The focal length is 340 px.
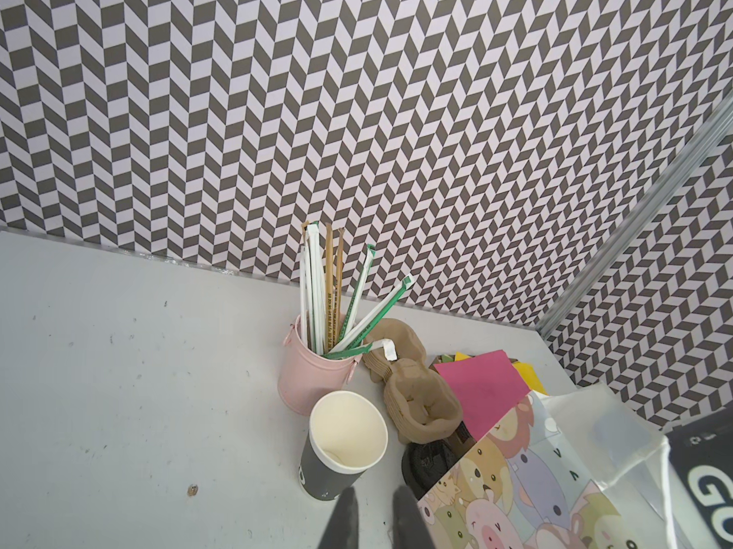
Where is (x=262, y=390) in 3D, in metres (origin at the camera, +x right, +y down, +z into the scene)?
(-0.150, 0.161, 0.480)

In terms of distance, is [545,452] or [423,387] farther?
[423,387]

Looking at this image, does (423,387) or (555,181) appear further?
(555,181)

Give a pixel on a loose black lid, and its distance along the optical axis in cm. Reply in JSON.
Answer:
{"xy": [426, 465], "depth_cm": 45.5}

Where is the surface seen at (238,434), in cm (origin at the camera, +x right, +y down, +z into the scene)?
(-16.3, 19.5, 41.9)

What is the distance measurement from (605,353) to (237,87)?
948mm

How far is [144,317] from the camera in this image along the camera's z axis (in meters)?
0.504

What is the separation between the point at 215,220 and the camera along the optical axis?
2.042 ft

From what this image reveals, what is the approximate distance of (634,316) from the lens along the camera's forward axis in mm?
793

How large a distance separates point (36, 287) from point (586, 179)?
983mm

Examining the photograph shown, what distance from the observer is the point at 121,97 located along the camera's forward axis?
50.8 centimetres

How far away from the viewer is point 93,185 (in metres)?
0.559

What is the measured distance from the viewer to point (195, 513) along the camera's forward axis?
0.338m

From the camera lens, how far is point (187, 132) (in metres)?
0.545

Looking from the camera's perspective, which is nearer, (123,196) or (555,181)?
(123,196)

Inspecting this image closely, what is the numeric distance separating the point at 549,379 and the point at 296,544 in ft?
2.203

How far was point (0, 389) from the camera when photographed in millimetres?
367

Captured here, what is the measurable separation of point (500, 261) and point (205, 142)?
2.122 feet
